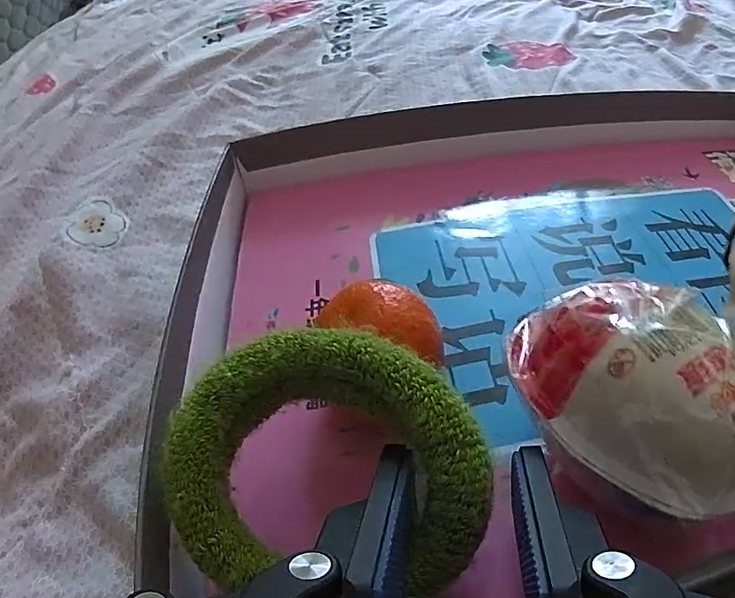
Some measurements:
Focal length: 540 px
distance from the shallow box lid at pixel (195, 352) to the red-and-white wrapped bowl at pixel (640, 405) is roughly 13.5 centimetres
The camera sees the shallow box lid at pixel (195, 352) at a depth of 17.4 centimetres.
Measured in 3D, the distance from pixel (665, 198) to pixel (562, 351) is 15.6 centimetres.
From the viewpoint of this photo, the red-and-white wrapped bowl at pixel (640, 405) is 10.0 centimetres away.
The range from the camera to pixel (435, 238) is 22.2 centimetres.
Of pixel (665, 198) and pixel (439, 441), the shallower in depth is pixel (439, 441).
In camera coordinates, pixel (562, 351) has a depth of 11.2 centimetres.
